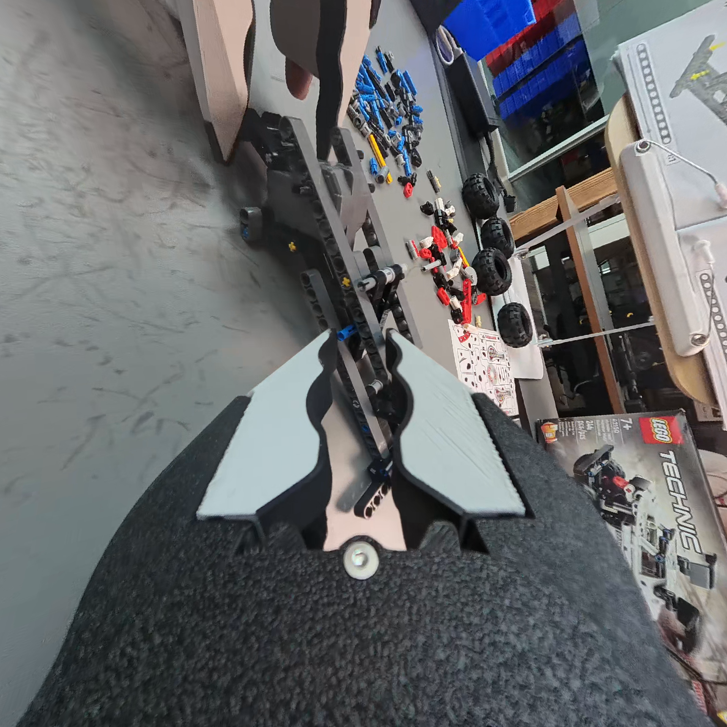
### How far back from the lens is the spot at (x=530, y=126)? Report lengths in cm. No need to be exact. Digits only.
413

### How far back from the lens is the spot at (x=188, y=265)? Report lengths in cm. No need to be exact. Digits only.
13

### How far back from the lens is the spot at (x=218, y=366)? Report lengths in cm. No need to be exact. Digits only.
13

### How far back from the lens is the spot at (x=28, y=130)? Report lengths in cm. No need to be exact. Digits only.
10

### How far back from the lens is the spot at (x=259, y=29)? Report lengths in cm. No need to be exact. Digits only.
19

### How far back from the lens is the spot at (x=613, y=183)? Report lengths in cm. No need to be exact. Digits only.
192

